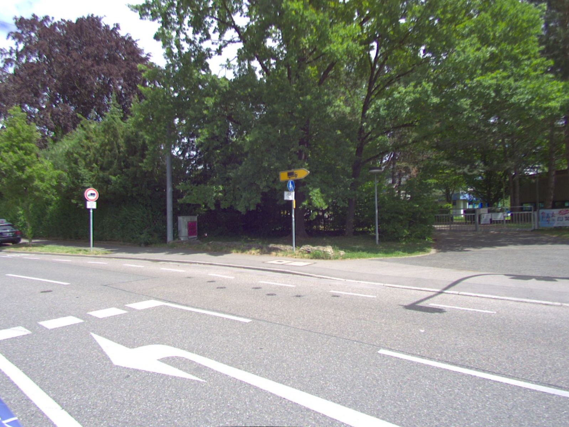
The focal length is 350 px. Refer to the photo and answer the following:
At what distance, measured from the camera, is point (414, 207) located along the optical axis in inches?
695

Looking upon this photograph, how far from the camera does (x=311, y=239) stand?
63.3ft

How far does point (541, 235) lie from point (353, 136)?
38.1ft

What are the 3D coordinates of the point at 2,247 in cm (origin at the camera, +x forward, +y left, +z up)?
(1850, 1542, -183)

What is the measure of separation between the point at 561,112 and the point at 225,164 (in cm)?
1624

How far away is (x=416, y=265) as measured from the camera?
11037mm

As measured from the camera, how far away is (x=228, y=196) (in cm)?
2033

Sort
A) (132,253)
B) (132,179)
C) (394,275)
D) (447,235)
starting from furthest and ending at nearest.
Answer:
(447,235)
(132,179)
(132,253)
(394,275)

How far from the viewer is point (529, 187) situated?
129 ft

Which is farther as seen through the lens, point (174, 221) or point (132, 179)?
point (174, 221)

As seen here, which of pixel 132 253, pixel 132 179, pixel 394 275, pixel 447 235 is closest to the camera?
pixel 394 275

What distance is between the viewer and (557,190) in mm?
36391

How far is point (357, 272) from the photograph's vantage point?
999 cm

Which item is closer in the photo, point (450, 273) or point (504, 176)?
point (450, 273)

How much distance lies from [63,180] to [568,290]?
2351 cm

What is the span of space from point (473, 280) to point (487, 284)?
0.35 metres

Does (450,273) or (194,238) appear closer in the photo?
(450,273)

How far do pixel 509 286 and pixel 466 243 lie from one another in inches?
389

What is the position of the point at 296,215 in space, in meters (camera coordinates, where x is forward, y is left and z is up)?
(19.36, -0.65, -0.12)

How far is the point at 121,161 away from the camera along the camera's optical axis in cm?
1837

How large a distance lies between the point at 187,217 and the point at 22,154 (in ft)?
28.6

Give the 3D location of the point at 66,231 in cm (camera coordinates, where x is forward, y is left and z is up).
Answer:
(2297, 1466, -115)

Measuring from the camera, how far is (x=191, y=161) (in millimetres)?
21789
